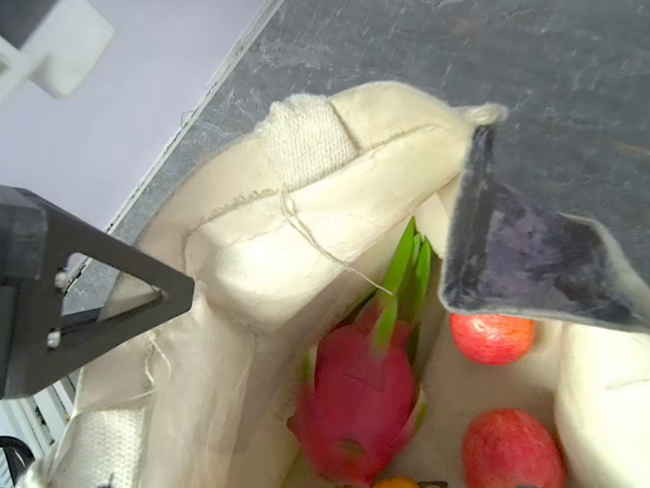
The photo places the dragon fruit @ (360, 405) at a depth of 30.6 cm.
distance from the dragon fruit @ (360, 405) to the spot at pixel (421, 327) is roughly 8.8 cm
The range from the camera to the spot at pixel (598, 201) is 36.7 cm.
The spot at pixel (235, 92) lies at roughly 55.6 cm from the camera.
Straight-line distance, the spot at pixel (602, 179) to the spot at pixel (235, 92): 39.9 cm.
The spot at pixel (636, 174) appears at a camera distance of 36.3 cm.
